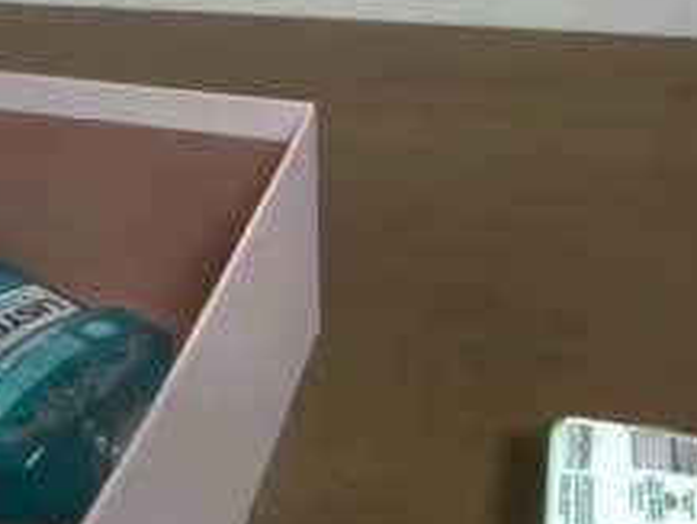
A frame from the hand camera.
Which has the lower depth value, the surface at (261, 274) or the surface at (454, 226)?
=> The surface at (261, 274).
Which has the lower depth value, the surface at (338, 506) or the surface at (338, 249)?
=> The surface at (338, 506).
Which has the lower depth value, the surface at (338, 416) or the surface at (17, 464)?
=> The surface at (17, 464).
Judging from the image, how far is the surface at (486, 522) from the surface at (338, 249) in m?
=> Roughly 0.148 meters.
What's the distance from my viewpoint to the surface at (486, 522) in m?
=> Roughly 0.319 meters.
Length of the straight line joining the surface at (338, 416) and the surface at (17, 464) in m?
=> Roughly 0.107 meters.
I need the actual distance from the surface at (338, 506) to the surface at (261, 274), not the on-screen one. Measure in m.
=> Roughly 0.078 meters.
